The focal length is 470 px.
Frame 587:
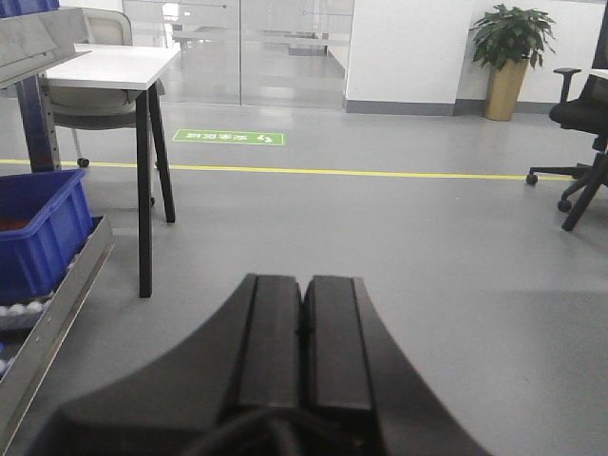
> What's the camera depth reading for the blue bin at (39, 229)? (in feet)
3.4
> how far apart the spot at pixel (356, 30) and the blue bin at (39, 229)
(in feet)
10.8
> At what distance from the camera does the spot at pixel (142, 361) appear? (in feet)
4.4
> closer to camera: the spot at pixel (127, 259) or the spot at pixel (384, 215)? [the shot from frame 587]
spot at pixel (127, 259)
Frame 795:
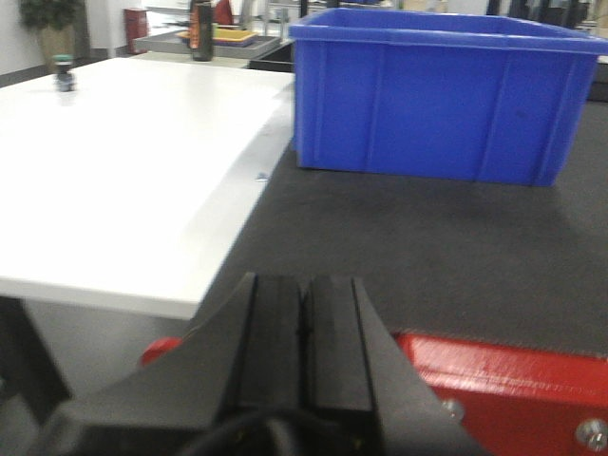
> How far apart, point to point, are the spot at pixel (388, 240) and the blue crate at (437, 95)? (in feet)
0.7
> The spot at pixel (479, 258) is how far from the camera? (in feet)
1.3
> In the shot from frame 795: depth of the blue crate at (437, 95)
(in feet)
1.7
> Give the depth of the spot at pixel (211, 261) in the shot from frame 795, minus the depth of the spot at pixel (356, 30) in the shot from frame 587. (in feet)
-10.9
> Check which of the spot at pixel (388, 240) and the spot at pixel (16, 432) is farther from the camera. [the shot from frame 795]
spot at pixel (16, 432)
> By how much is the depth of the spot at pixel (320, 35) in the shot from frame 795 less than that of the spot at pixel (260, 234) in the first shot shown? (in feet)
5.0
